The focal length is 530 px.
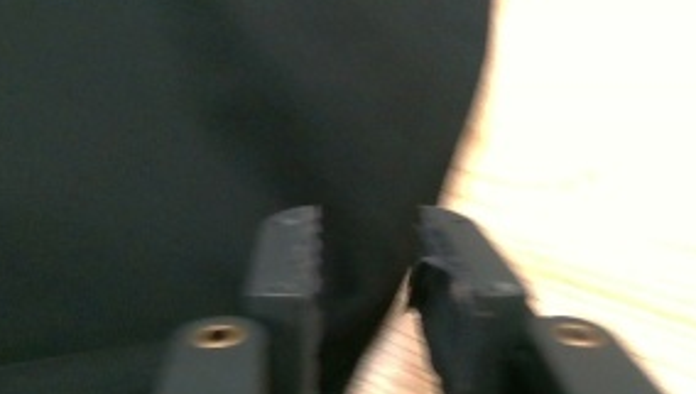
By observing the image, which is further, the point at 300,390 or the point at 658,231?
the point at 658,231

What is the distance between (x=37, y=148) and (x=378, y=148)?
0.12m

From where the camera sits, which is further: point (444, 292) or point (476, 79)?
point (476, 79)

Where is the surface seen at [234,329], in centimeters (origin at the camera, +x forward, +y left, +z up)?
(7.0, 1.5, -1.8)

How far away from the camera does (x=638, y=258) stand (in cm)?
13.5

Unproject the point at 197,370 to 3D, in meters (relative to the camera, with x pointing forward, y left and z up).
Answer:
(0.061, 0.018, -0.021)

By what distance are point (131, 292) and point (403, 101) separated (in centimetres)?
10.1

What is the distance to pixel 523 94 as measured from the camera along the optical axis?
16.2 centimetres

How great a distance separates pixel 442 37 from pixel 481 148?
4.8cm

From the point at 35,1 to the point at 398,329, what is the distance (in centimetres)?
19.1

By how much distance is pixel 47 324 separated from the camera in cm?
15.7

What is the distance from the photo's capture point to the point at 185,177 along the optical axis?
0.17 meters

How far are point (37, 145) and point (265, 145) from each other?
0.08 metres

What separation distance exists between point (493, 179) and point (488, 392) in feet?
0.25

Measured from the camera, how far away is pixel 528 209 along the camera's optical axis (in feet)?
0.47

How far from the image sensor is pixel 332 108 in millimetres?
165

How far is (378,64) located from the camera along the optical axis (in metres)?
0.17

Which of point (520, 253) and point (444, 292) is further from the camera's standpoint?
point (520, 253)

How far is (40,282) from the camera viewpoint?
0.16 m

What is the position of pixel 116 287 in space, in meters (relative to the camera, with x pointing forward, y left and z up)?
(0.159, 0.071, -0.028)

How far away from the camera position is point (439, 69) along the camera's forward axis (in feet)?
0.56
